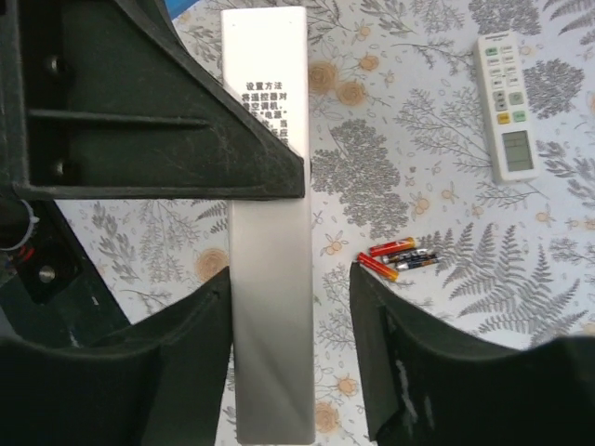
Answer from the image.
How much distance separates the camera from the spot at 69,138 in centimeters?

11.1

What's the distance to the spot at 307,230 from the camera position in centimeters?

12.2

Roughly how far is the spot at 195,135 from the spot at 445,64 in the actual scene in centimeters?

35.1

What's the distance from my viewpoint to the spot at 445,64 in centimeters?

37.7

What's the depth to the spot at 195,135 in centimeters?

11.4

Would you say the spot at 566,217 sits under 20 centimeters away from the camera?

no

